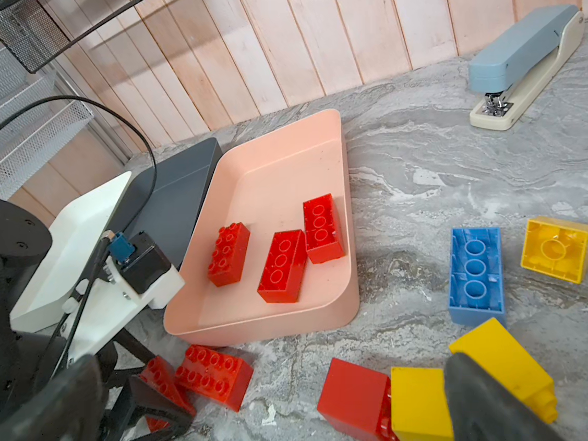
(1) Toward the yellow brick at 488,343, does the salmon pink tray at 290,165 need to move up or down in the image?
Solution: down
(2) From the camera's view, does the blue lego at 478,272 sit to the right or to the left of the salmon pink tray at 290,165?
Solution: right
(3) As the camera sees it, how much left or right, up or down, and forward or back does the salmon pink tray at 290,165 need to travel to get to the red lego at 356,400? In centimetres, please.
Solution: 2.5 centimeters right, 13.9 centimeters down and 27.1 centimeters back
